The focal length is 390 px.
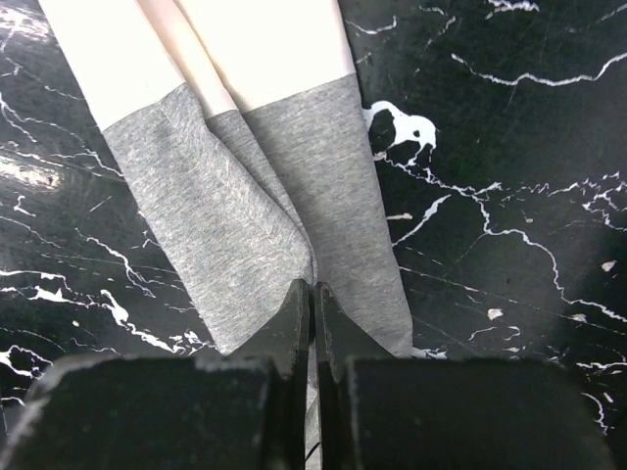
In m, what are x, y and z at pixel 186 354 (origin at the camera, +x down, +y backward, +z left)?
(0.063, -0.209, 0.072)

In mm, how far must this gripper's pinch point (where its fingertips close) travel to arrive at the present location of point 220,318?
44

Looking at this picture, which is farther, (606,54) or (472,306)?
(472,306)

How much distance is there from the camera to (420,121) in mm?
144

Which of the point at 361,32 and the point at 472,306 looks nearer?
the point at 361,32

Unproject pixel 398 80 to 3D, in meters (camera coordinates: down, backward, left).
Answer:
(-0.058, -0.139, -0.029)

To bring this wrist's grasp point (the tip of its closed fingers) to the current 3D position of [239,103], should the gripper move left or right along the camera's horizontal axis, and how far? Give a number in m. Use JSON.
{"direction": "left", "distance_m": 0.027}

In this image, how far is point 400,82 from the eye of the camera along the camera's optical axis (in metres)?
0.14

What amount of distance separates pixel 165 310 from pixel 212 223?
0.08 meters

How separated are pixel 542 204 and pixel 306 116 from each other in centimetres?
9.9

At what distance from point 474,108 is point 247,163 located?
0.09 metres

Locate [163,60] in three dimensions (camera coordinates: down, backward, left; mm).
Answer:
(-62, -131, 53)

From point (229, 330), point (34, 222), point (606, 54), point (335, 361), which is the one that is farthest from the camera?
point (34, 222)

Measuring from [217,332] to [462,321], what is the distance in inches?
4.38

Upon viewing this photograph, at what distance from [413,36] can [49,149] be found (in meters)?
0.16

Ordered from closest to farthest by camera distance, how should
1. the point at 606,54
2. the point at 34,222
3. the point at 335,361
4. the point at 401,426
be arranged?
the point at 401,426
the point at 335,361
the point at 606,54
the point at 34,222

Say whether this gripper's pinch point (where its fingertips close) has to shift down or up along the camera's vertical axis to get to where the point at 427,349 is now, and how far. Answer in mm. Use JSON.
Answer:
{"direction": "down", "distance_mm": 34}

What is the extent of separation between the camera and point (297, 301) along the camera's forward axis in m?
0.12

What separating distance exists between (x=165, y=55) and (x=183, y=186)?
4.6 centimetres

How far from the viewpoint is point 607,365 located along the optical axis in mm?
178

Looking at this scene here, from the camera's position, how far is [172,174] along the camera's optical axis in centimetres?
14.4

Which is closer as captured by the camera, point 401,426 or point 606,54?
point 401,426

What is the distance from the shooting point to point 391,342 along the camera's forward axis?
178 mm

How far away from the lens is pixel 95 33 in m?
0.13

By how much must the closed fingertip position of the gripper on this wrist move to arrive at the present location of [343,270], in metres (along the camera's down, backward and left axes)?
(-0.006, -0.014, -0.013)

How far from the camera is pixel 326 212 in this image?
0.503ft

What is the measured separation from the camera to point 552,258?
159 millimetres
